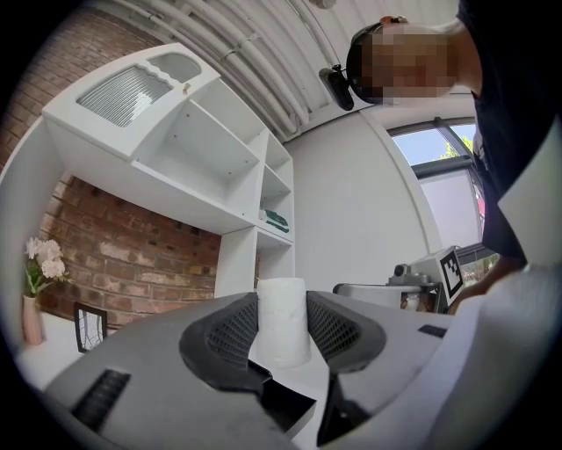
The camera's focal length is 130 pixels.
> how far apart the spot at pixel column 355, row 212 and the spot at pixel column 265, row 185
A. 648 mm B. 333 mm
A. 648 mm
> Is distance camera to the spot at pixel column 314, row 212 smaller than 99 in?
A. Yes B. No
A. Yes
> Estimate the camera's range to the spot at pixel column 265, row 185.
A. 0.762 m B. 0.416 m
A. 0.762 m
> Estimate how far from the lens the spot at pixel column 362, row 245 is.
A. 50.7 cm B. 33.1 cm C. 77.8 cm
C. 77.8 cm
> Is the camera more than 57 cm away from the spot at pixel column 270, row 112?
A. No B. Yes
B. Yes
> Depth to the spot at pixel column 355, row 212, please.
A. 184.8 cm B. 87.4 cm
B. 87.4 cm
